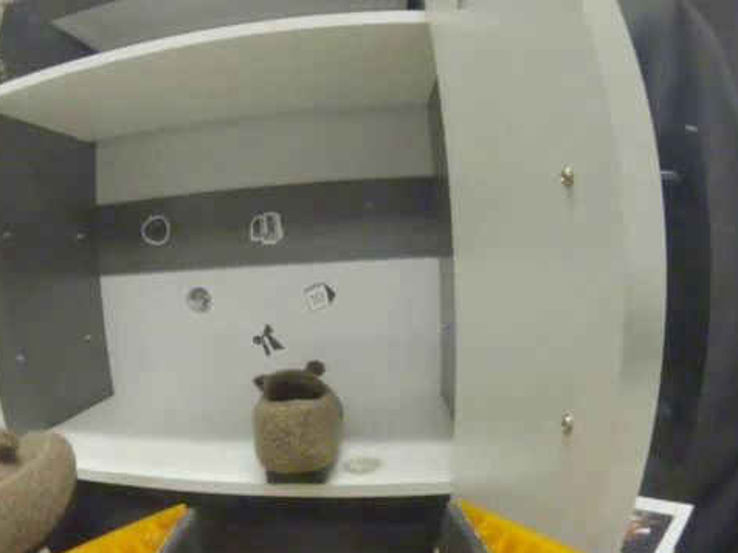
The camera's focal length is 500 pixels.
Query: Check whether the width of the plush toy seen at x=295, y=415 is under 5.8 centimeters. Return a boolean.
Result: False
